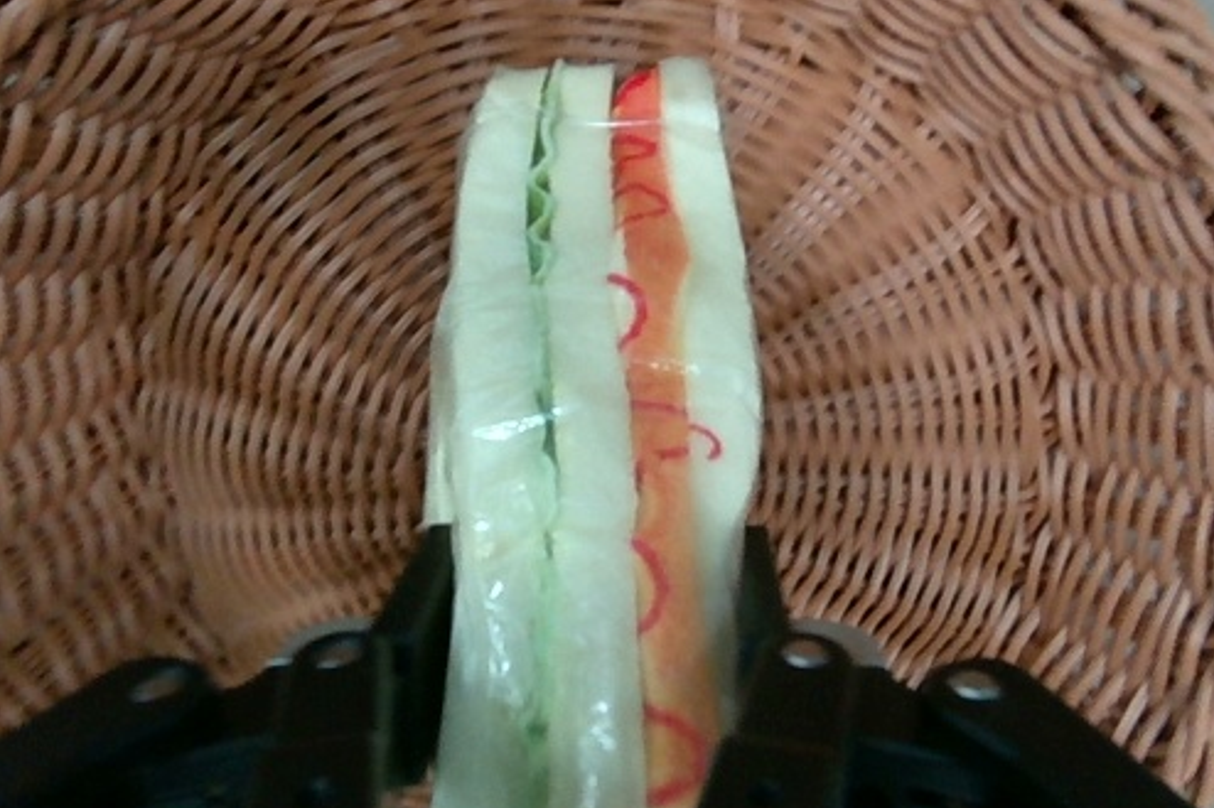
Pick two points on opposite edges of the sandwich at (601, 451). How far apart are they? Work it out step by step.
Physical size ≈ 5.3 cm
Endpoints: (428, 451), (760, 451)
Size in the image = 760 - 428 = 332 px
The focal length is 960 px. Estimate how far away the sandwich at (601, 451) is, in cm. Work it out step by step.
Depth = focal length × physical size / size in the image = 960 × 5.3 / 332 = 15.3 cm
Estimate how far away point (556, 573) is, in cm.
13.6
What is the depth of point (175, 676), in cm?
11.1
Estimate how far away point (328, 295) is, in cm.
22.0
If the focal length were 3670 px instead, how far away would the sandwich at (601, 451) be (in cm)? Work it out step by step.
Depth = focal length × physical size / size in the image = 3670 × 5.3 / 332 = 58.6 cm
